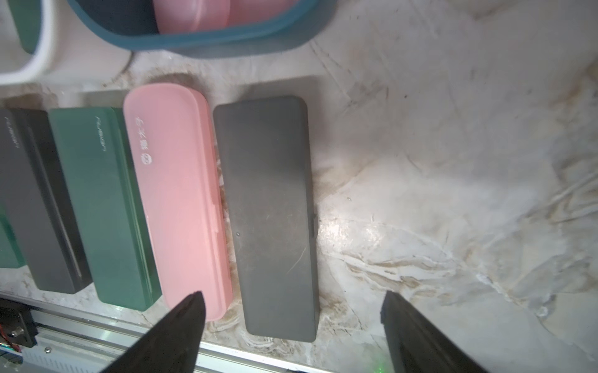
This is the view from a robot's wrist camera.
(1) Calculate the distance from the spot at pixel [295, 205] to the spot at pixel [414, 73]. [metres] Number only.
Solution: 0.122
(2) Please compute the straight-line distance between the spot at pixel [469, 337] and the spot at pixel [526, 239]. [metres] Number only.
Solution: 0.092
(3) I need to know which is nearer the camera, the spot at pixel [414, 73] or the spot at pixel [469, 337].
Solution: spot at pixel [414, 73]
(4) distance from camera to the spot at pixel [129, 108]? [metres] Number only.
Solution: 0.178
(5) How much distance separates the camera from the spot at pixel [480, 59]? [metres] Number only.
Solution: 0.136
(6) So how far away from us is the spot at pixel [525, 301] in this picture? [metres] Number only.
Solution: 0.165
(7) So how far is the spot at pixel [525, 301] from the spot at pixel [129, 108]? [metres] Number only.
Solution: 0.354
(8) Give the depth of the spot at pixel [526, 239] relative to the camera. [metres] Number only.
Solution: 0.155
